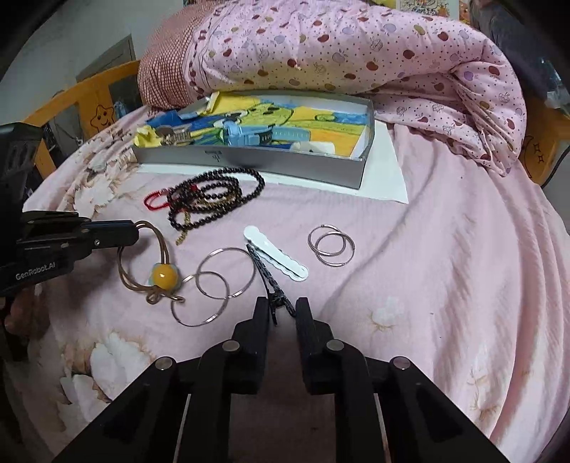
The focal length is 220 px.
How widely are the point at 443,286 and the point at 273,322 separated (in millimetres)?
119

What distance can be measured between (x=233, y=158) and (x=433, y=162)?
0.852 ft

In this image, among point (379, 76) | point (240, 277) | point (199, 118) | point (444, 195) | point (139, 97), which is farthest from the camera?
point (139, 97)

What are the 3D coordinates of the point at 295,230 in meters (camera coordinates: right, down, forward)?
(0.011, -0.014, 0.172)

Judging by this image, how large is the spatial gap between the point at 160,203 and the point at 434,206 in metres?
0.280

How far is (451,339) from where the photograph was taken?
9.6 centimetres

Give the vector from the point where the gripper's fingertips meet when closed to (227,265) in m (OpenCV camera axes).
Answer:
(-0.040, -0.024, 0.025)

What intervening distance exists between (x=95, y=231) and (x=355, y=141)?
31.2 centimetres

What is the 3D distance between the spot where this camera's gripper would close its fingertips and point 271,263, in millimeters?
36

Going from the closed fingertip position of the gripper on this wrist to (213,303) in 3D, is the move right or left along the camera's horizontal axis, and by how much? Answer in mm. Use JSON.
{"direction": "left", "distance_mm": 45}

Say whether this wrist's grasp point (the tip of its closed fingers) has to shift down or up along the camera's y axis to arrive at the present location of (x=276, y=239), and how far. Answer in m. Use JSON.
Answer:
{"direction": "up", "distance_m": 0.043}

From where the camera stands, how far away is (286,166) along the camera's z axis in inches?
8.36

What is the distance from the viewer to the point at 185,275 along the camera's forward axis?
5.93 inches

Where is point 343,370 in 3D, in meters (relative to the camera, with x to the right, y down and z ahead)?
(0.020, 0.039, 0.060)

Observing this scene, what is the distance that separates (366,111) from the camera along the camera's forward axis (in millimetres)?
316

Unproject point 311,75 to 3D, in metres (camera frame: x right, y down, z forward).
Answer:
(0.053, -0.301, 0.291)

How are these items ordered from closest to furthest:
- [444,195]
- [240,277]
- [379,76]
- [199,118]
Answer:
[240,277] → [444,195] → [379,76] → [199,118]

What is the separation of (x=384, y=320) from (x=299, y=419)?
2.93 inches

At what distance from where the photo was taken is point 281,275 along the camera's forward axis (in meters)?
0.146

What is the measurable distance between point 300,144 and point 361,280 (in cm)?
13.4

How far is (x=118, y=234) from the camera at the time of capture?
13.7cm

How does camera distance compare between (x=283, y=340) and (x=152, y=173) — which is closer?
(x=283, y=340)

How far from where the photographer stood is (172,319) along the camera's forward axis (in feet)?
0.416

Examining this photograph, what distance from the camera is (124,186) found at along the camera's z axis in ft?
0.800

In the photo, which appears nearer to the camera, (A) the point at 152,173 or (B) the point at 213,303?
(B) the point at 213,303

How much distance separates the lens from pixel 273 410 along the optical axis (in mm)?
90

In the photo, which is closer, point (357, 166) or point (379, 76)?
point (357, 166)
